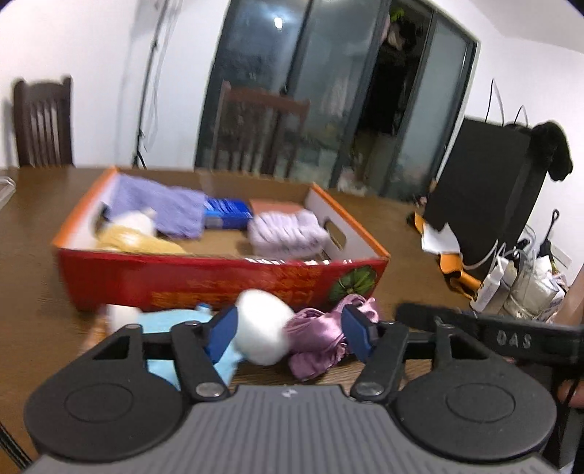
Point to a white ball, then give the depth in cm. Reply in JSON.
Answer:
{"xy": [264, 333], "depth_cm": 19.8}

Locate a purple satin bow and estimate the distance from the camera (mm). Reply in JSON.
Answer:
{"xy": [321, 341], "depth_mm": 184}

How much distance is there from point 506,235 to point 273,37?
1912mm

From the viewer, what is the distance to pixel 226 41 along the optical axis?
56.82 inches

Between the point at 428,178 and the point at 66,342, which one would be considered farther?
the point at 428,178

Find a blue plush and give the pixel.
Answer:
(171, 320)

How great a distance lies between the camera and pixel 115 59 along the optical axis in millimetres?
1055

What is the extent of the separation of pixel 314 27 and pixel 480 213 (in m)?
1.870

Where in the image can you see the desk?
(33, 233)

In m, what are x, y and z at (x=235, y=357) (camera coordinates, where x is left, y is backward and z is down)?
(0.041, -0.189, 0.084)

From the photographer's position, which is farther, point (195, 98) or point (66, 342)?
point (195, 98)

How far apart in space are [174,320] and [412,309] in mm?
183

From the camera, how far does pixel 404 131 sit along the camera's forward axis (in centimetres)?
218.2

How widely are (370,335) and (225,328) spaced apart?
6.2 centimetres

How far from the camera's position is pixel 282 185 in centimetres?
44.2

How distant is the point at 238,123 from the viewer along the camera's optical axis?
1.233 metres

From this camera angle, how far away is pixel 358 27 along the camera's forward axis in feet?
5.222

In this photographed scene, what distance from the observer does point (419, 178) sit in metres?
2.516

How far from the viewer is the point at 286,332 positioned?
7.83 inches

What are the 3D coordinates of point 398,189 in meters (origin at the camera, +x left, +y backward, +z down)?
(-1.063, -2.532, -0.544)

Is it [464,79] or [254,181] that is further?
[464,79]
